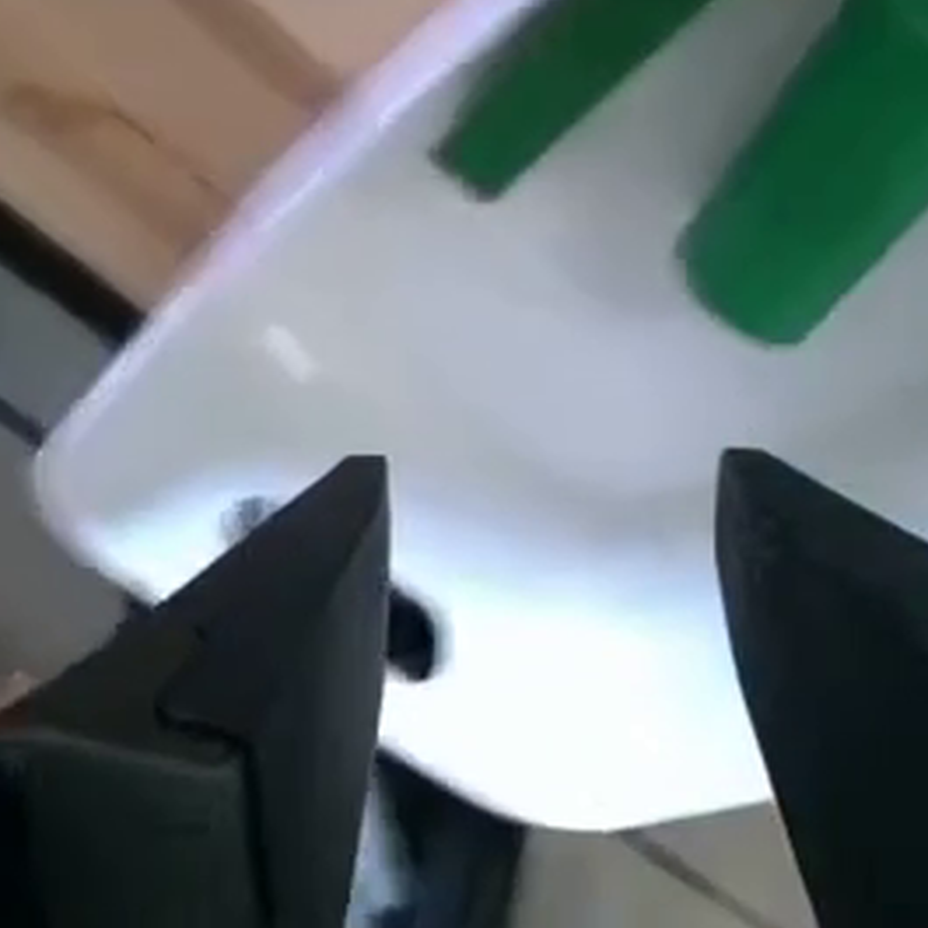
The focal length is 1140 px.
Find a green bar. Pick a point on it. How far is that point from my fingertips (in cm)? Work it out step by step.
Where the fingertips would meet: at (566, 501), depth ~ 10.9 cm
Green bar: at (919, 75), depth ~ 16.9 cm
Ahead = object depth - fingertip depth = 16.9 - 10.9 = 6.0 cm
Right of the fingertips ~ 5.8 cm
Down from the fingertips ~ -5.3 cm
Distance = sqrt(ahead**2 + right**2 + down**2) = sqrt(6.0**2 + 5.8**2 + (-5.3)**2) = 9.9 cm
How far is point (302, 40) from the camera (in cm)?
21.7
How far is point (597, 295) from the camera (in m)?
0.24
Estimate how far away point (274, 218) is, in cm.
17.6
